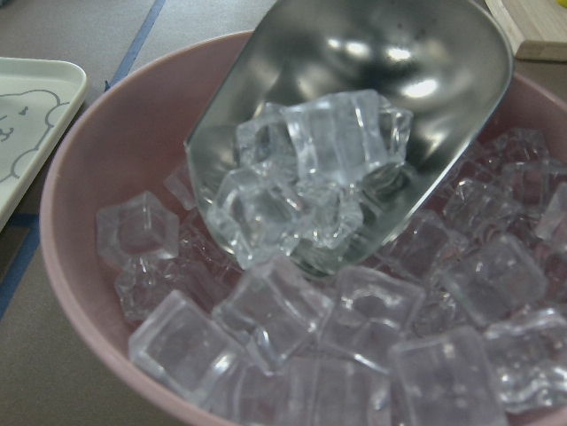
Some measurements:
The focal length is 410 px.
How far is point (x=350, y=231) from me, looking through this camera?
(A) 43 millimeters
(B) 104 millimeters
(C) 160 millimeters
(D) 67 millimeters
(C) 160 millimeters

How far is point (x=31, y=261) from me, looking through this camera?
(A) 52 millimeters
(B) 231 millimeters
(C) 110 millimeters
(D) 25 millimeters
(B) 231 millimeters

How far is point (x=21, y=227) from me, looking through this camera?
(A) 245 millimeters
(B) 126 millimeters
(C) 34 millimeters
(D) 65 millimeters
(A) 245 millimeters

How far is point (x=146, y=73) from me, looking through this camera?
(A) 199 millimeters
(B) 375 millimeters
(A) 199 millimeters

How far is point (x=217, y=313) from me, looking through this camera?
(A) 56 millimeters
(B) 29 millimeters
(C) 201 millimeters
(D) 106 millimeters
(D) 106 millimeters

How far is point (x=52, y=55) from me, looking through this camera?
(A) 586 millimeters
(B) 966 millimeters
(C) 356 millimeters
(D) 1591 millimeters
(C) 356 millimeters

